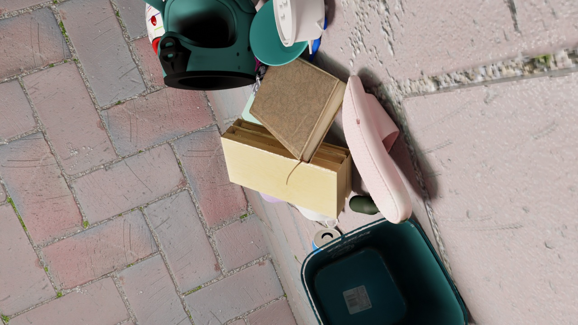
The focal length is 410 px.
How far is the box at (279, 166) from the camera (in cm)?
81.3
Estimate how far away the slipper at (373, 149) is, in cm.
58.5
